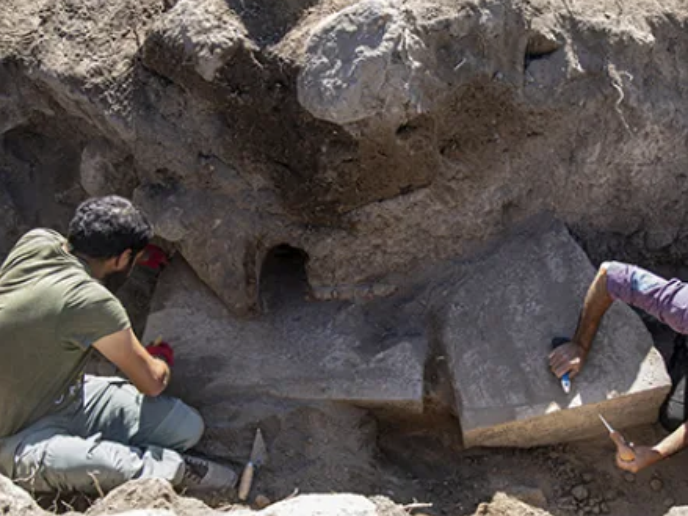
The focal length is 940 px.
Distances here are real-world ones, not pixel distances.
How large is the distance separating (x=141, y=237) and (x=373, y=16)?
3.51ft

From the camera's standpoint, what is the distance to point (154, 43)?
137 inches

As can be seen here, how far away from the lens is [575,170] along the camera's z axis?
3.57 m

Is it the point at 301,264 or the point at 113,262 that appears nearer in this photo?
the point at 113,262

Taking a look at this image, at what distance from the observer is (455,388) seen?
11.3ft

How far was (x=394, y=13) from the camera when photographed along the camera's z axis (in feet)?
10.6

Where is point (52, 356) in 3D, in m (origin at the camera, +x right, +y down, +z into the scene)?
(-0.92, 0.32, 3.15)

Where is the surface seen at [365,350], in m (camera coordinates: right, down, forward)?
(0.09, 0.35, 3.60)

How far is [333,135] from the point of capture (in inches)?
131

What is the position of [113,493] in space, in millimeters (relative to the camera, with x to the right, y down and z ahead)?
(-663, 684, 2828)

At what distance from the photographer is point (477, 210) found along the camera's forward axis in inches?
141

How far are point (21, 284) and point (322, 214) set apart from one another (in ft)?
3.45

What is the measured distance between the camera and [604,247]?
3767 millimetres

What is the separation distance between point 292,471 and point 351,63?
4.78 feet

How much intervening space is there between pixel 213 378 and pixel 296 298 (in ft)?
1.52

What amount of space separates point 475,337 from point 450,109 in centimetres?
86

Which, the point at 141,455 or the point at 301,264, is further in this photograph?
the point at 301,264

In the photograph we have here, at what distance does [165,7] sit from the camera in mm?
3619

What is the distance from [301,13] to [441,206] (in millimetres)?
858

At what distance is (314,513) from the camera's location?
260cm
